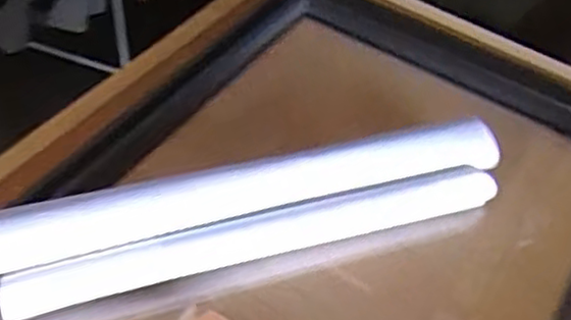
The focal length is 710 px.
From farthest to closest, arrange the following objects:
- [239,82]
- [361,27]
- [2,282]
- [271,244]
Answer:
[361,27] > [239,82] > [271,244] > [2,282]

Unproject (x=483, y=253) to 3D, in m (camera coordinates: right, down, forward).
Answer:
(0.521, 0.245, 1.867)

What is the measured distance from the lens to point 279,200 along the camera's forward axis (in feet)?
2.417

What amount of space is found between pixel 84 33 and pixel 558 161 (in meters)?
1.207

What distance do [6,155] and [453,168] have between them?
501 mm

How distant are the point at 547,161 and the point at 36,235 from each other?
1.323m

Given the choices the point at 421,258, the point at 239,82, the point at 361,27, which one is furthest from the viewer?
the point at 421,258

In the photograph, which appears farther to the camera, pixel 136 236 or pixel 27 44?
pixel 27 44

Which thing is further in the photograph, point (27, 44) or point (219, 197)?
point (27, 44)

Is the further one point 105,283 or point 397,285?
point 397,285

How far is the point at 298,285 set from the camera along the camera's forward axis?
2034 mm

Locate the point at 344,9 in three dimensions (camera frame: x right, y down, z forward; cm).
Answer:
(8.7, -22.2, 104.5)

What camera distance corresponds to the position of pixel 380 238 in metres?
0.767

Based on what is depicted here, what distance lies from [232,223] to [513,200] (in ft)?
4.089

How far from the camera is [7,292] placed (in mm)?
660

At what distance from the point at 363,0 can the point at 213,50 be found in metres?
0.289

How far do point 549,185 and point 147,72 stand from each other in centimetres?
113.9

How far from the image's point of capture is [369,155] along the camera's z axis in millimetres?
766

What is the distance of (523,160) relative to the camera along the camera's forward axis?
168.6 cm

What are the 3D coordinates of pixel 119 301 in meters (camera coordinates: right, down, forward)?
(-0.159, 0.136, 0.694)

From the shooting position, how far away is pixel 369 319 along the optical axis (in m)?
2.037

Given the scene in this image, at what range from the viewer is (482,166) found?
0.814 metres

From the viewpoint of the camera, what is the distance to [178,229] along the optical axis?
70.9 centimetres
